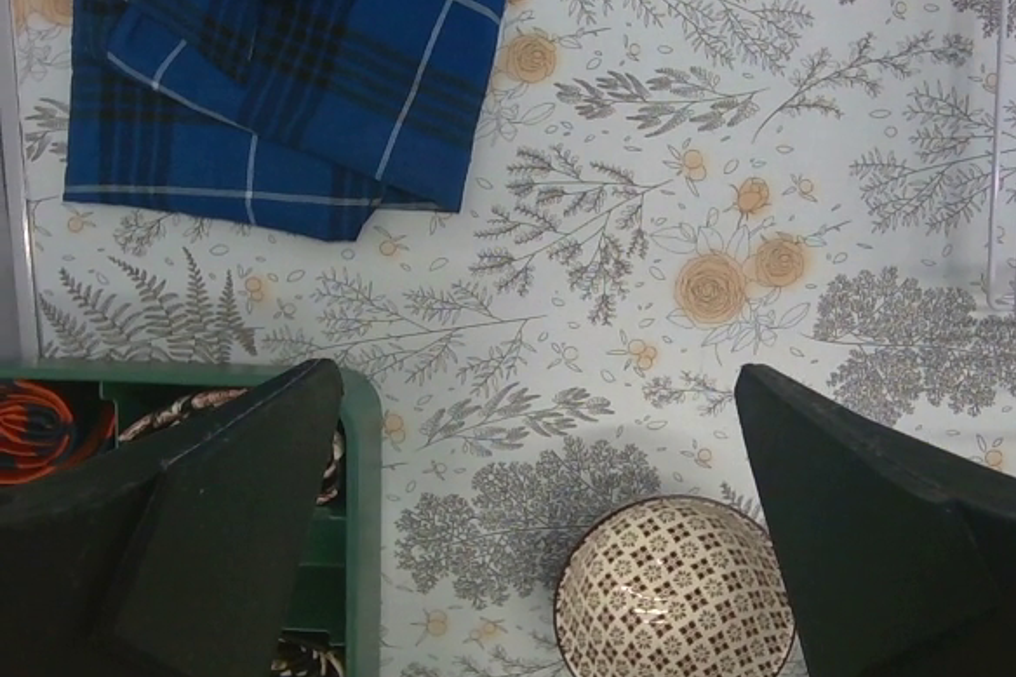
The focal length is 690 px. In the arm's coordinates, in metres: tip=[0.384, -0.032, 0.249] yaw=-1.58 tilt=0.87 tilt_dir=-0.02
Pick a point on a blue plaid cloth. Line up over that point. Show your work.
Blue plaid cloth: pixel (287, 28)
Where the gripper would land: (535, 324)
Gap right in the picture ~ -0.129 m
Gap up in the picture ~ 0.153 m
Picture right, in the arm's axes = (cos(yaw), sin(yaw)) = (cos(-1.58), sin(-1.58)) = (-0.009, -1.000)
Picture up, in the arm's axes = (-sin(yaw), cos(yaw)) = (1.000, -0.009)
Move = gap right * picture right + gap up * picture up = -0.129 * (-0.009, -1.000) + 0.153 * (1.000, -0.009) = (0.154, 0.128) m
Target = tip + move = (0.384, -0.032) + (0.154, 0.128) = (0.538, 0.096) m
Length of the move = sqrt(0.154**2 + 0.128**2) = 0.200 m
Lined up already (within 0.02 m)? 0.200 >= 0.02, so no
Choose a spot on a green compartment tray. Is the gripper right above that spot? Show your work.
Green compartment tray: pixel (334, 606)
Where the gripper would land: (535, 324)
Gap right in the picture ~ -0.098 m
Gap up in the picture ~ -0.137 m
Picture right, in the arm's axes = (cos(yaw), sin(yaw)) = (cos(-1.58), sin(-1.58)) = (-0.009, -1.000)
Picture up, in the arm's axes = (-sin(yaw), cos(yaw)) = (1.000, -0.009)
Move = gap right * picture right + gap up * picture up = -0.098 * (-0.009, -1.000) + (-0.137) * (1.000, -0.009) = (-0.136, 0.099) m
Target = tip + move = (0.384, -0.032) + (-0.136, 0.099) = (0.248, 0.067) m
Length of the move = sqrt((-0.136)**2 + 0.099**2) = 0.168 m
Lined up (within 0.02 m)? 0.168 >= 0.02, so no
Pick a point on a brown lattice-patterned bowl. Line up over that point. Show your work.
Brown lattice-patterned bowl: pixel (674, 618)
Where the gripper would land: (535, 324)
Gap right in the picture ~ 0.069 m
Gap up in the picture ~ -0.143 m
Picture right, in the arm's axes = (cos(yaw), sin(yaw)) = (cos(-1.58), sin(-1.58)) = (-0.009, -1.000)
Picture up, in the arm's axes = (-sin(yaw), cos(yaw)) = (1.000, -0.009)
Move = gap right * picture right + gap up * picture up = 0.069 * (-0.009, -1.000) + (-0.143) * (1.000, -0.009) = (-0.144, -0.068) m
Target = tip + move = (0.384, -0.032) + (-0.144, -0.068) = (0.240, -0.100) m
Length of the move = sqrt((-0.144)**2 + (-0.068)**2) = 0.159 m
Lined up already (within 0.02 m)? 0.159 >= 0.02, so no
